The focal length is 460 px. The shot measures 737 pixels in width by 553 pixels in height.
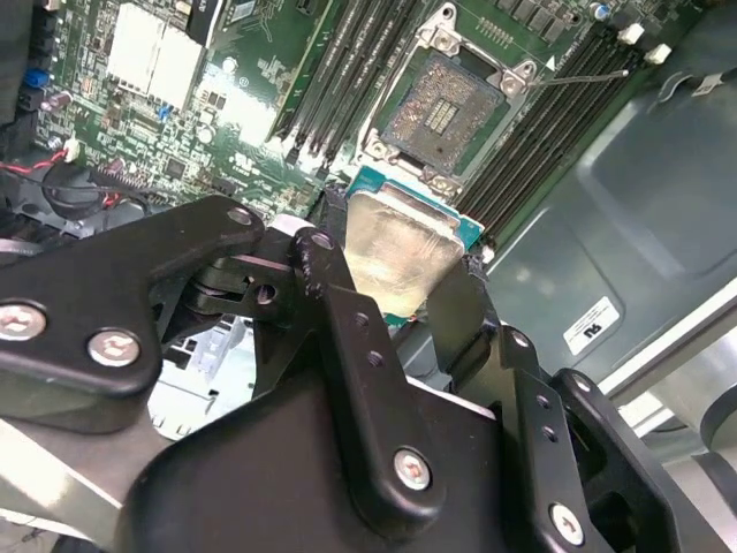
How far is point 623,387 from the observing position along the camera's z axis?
191 mm

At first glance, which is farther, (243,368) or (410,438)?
(243,368)

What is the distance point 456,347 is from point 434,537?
72 mm

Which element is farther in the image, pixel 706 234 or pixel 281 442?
pixel 706 234

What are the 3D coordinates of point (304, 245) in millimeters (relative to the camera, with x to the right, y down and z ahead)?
(-14, -7, 107)

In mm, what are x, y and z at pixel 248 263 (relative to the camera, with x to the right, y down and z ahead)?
(-26, -2, 100)

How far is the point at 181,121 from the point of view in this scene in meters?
0.279

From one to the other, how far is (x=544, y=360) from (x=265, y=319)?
18.3 centimetres

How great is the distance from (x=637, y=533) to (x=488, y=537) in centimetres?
3.9

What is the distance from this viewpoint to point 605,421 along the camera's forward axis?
10.2 centimetres

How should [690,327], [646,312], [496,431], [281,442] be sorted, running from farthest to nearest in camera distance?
[646,312] → [690,327] → [496,431] → [281,442]

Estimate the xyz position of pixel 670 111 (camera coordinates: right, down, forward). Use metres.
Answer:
(0.163, -0.087, 0.241)

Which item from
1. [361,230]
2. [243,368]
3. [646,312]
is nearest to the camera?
[361,230]

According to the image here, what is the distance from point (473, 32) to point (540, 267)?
140 millimetres

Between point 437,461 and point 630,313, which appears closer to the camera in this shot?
point 437,461

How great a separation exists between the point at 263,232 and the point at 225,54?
0.641 feet

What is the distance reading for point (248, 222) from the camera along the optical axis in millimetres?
103

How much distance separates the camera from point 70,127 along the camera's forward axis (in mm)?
282

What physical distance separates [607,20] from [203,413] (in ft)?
1.117

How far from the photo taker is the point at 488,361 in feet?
0.375

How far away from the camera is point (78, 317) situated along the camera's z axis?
0.061 metres

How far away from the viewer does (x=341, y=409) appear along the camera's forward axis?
7.0cm

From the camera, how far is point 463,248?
0.148m
